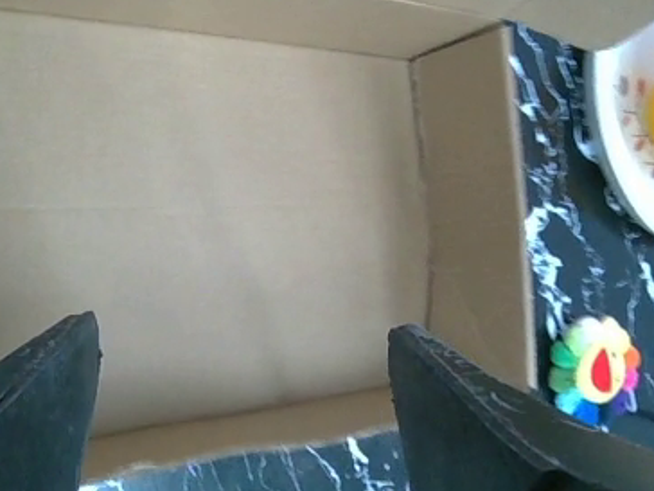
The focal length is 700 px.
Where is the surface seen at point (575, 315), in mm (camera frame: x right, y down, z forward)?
(163, 46, 480)

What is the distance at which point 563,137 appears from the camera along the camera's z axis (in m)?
0.480

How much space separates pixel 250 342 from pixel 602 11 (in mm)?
229

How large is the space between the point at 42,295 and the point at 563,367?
1.070ft

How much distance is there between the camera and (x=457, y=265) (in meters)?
0.384

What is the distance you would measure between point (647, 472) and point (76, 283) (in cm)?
24.8

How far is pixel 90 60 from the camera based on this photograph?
289 mm

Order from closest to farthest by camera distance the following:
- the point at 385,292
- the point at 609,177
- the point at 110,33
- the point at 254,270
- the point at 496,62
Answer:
the point at 110,33 → the point at 254,270 → the point at 496,62 → the point at 385,292 → the point at 609,177

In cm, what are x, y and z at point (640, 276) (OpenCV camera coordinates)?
(22.3, 2.2, 52.5)

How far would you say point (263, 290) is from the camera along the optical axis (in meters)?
0.336

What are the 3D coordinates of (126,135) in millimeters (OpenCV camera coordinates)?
(-87, -48, 298)

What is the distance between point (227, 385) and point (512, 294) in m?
0.147

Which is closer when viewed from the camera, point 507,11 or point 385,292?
point 507,11

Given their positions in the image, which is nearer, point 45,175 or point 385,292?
point 45,175

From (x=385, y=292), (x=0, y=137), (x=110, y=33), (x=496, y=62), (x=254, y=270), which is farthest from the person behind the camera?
(x=385, y=292)

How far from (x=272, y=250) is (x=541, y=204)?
207 millimetres

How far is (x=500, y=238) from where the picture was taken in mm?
362

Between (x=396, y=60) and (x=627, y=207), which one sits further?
(x=627, y=207)

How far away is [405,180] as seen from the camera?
393 millimetres

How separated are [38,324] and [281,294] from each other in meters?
0.117

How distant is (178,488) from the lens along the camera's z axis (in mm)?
307

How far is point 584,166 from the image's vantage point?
49.2 centimetres

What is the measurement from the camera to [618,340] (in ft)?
1.555
